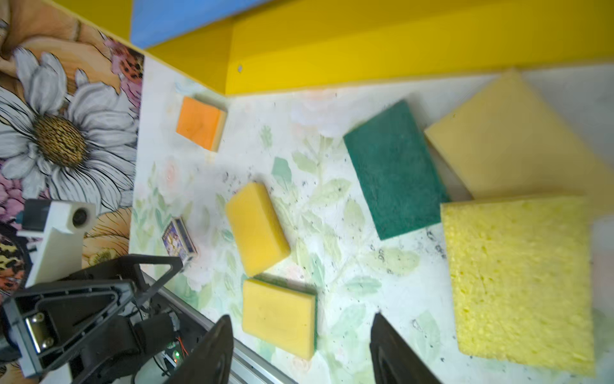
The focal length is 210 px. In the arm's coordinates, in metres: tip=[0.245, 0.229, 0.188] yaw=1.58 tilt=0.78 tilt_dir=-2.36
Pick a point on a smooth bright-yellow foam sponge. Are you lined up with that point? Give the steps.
Smooth bright-yellow foam sponge: at (519, 248)
Spot straight below the gripper: (385, 261)
Gap right in the picture ≈ 0.099 m
Gap up in the picture ≈ 0.024 m
Picture right, in the arm's axes = (cos(yaw), sin(yaw)) = (cos(1.58), sin(1.58)) = (-0.009, 1.000)
Picture up, in the arm's axes = (-sin(yaw), cos(yaw)) = (-1.000, -0.009)
Move = gap right × picture right + gap up × picture up = 0.099 × (-0.009, 1.000) + 0.024 × (-1.000, -0.009) = (-0.025, 0.099) m
Goal = tip + move = (0.245, 0.229) + (-0.025, 0.099) = (0.220, 0.328) m
Distance to move = √((-0.025)² + 0.099²) = 0.102 m
Lined up (within 0.02 m)? 0.102 ≥ 0.02, so no
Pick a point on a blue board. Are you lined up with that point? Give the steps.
Blue board: at (163, 19)
Spot straight below the gripper: (385, 261)
Gap right in the picture ≈ -0.165 m
Gap up in the picture ≈ 0.224 m
Picture right, in the arm's axes = (cos(yaw), sin(yaw)) = (cos(1.58), sin(1.58)) = (-0.009, 1.000)
Picture up, in the arm's axes = (-sin(yaw), cos(yaw)) = (-1.000, -0.009)
Move = gap right × picture right + gap up × picture up = -0.165 × (-0.009, 1.000) + 0.224 × (-1.000, -0.009) = (-0.223, -0.167) m
Goal = tip + move = (0.245, 0.229) + (-0.223, -0.167) = (0.022, 0.062) m
Distance to move = √((-0.223)² + (-0.167)²) = 0.279 m
Lined up (within 0.02 m)? 0.279 ≥ 0.02, so no
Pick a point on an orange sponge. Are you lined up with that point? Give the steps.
Orange sponge: at (201, 117)
Spot straight below the gripper: (385, 261)
Gap right in the picture ≈ -0.299 m
Gap up in the picture ≈ 0.210 m
Picture right, in the arm's axes = (cos(yaw), sin(yaw)) = (cos(1.58), sin(1.58)) = (-0.009, 1.000)
Picture up, in the arm's axes = (-sin(yaw), cos(yaw)) = (-1.000, -0.009)
Move = gap right × picture right + gap up × picture up = -0.299 × (-0.009, 1.000) + 0.210 × (-1.000, -0.009) = (-0.207, -0.301) m
Goal = tip + move = (0.245, 0.229) + (-0.207, -0.301) = (0.038, -0.072) m
Distance to move = √((-0.207)² + (-0.301)²) = 0.365 m
Lined up (within 0.02 m)? 0.365 ≥ 0.02, so no
